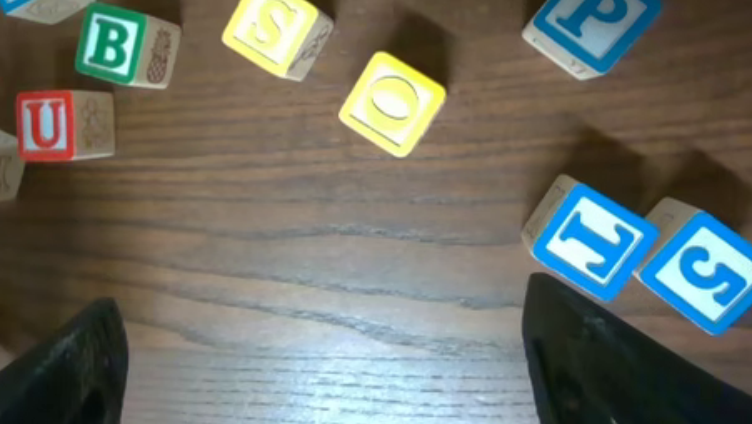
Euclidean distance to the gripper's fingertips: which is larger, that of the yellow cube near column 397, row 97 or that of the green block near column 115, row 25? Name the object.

The green block

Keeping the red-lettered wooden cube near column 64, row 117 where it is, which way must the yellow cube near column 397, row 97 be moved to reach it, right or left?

Left

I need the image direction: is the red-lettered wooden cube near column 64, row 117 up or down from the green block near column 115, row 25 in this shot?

Down

